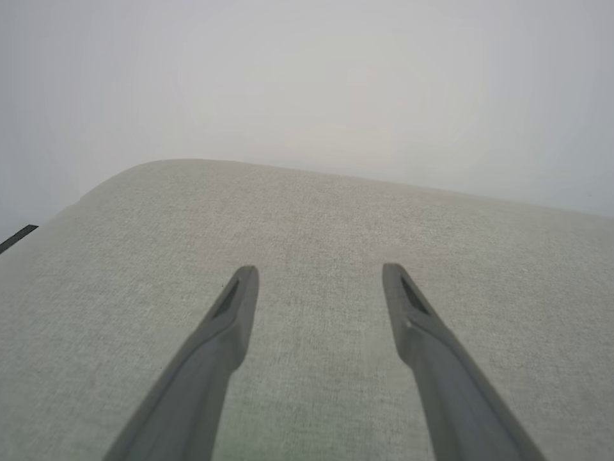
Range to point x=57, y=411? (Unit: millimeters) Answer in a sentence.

In this image, the depth of point x=57, y=411 is roughly 165 millimeters.

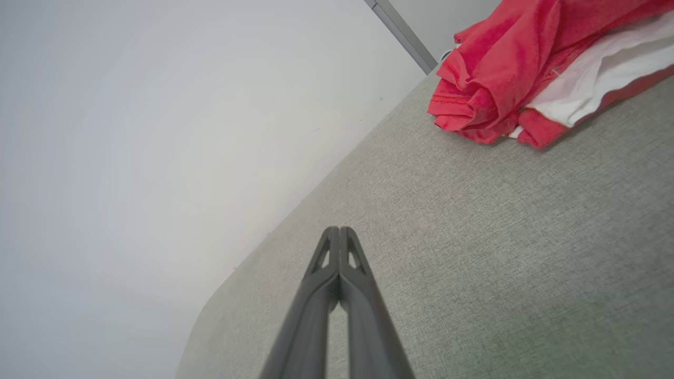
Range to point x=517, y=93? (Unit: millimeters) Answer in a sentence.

In this image, the depth of point x=517, y=93 is roughly 166 millimeters.

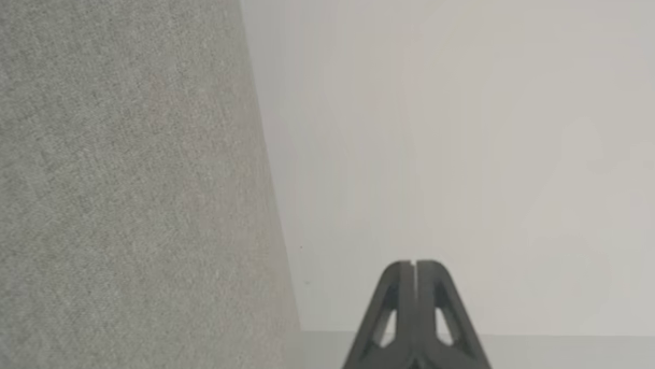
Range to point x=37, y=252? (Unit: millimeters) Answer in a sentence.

In this image, the depth of point x=37, y=252 is roughly 195 millimeters.

